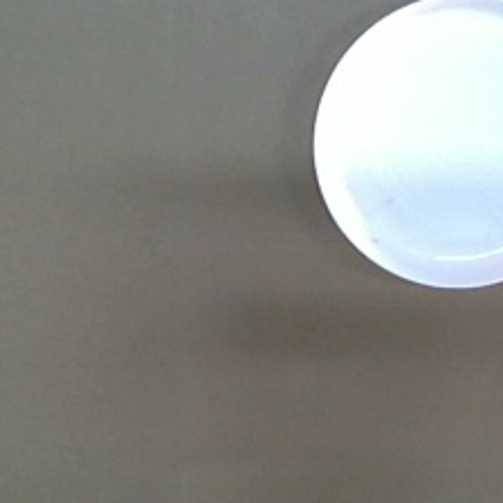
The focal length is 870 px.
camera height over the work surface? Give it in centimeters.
around 55.5 cm

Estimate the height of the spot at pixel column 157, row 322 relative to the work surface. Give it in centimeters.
around 0.0 cm

